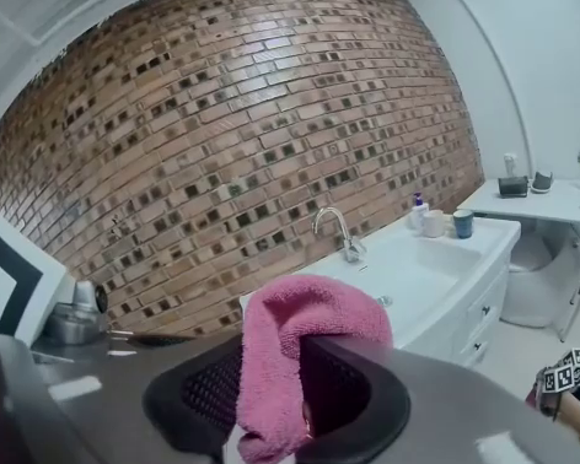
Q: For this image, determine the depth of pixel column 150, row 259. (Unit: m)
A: 0.622 m
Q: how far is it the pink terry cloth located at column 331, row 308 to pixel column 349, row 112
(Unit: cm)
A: 87.3 cm
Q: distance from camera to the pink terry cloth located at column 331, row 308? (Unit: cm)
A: 9.7 cm
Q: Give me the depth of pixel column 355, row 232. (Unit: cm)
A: 81.0 cm
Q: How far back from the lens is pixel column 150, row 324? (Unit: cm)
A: 65.4 cm
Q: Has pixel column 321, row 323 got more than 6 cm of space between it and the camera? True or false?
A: true
